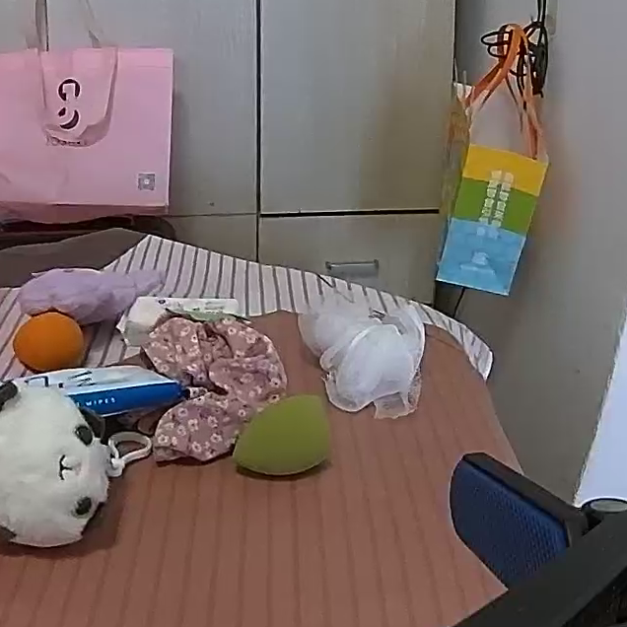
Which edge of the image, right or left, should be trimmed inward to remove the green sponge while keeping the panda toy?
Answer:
right
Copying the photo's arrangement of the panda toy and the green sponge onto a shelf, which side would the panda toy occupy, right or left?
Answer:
left
